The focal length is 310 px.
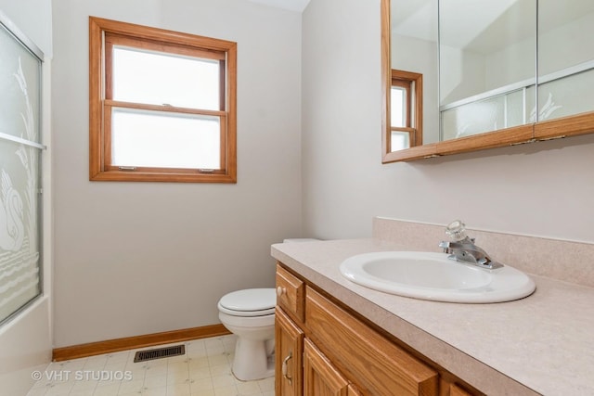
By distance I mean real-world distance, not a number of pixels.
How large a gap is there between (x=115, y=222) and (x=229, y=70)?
1337 millimetres

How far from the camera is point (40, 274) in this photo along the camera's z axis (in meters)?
1.81

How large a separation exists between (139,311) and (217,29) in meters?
2.08

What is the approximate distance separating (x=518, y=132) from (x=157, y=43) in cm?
226

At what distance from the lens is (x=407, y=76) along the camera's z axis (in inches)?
50.8

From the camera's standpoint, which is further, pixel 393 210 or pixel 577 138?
pixel 393 210

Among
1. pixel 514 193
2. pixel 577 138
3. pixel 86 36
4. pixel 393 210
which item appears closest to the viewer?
pixel 577 138

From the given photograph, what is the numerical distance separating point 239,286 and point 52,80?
5.97 feet

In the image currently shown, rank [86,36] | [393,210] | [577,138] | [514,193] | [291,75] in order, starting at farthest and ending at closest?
1. [291,75]
2. [86,36]
3. [393,210]
4. [514,193]
5. [577,138]

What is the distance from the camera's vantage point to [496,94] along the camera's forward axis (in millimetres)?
949

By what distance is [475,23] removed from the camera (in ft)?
3.38

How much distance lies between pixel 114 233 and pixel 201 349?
3.18ft

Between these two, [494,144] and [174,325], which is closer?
[494,144]

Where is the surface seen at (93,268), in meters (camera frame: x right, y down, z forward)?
(-1.32, 0.46, 1.98)

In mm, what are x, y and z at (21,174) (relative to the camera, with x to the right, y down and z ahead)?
(-1454, -123, 1612)

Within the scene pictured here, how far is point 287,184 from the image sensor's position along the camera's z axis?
2.45 metres

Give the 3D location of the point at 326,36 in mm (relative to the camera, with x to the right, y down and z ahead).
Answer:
(198, -1092, 2064)

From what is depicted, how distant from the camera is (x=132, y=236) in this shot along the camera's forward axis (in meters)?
2.06

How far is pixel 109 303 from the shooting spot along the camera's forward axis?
2.02 meters

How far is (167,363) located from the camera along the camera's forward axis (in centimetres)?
188

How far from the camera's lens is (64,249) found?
1.92 m

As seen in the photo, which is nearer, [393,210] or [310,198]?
[393,210]

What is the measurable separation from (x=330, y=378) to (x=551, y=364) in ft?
1.75
